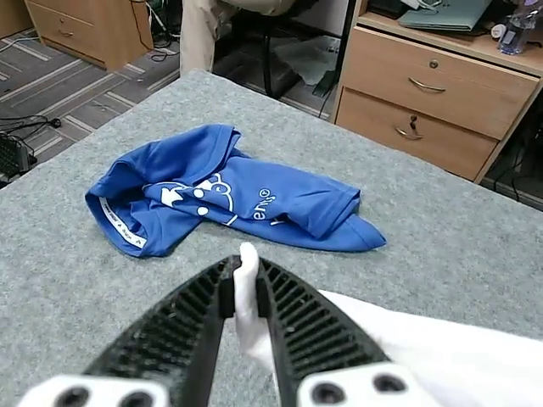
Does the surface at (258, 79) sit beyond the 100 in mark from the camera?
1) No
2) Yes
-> 1) No
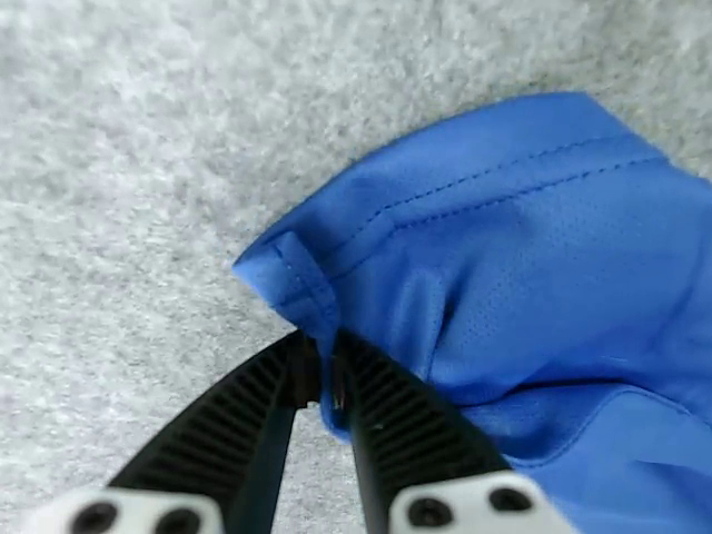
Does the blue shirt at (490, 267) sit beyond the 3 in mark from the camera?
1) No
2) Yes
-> 2) Yes
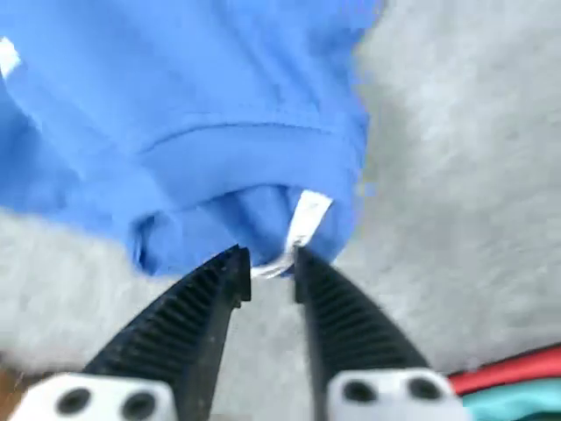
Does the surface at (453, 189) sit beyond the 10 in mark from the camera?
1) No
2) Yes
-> 1) No
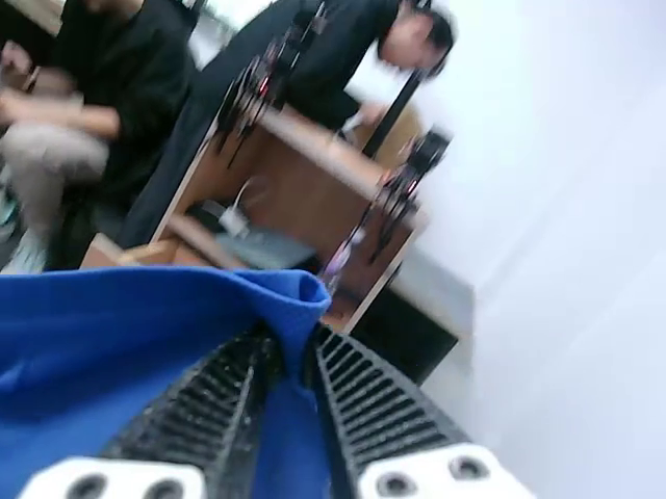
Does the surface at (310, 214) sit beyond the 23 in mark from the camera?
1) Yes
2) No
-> 1) Yes
